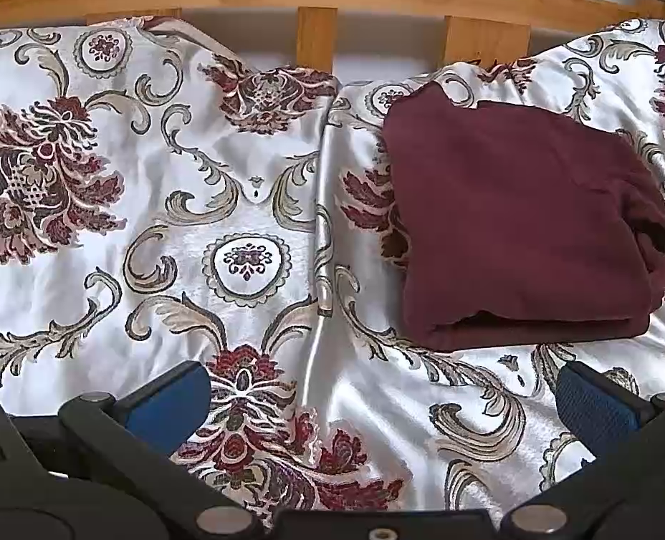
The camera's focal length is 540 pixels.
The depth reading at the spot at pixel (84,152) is 44.1 cm.
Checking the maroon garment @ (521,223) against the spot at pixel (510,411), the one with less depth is the spot at pixel (510,411).
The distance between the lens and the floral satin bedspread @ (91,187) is 43.1 cm.
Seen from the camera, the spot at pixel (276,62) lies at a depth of 64.2 cm.
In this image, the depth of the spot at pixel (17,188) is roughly 37.7 cm.
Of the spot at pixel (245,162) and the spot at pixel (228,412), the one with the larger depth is the spot at pixel (245,162).
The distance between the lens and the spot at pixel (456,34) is 63.7 cm.
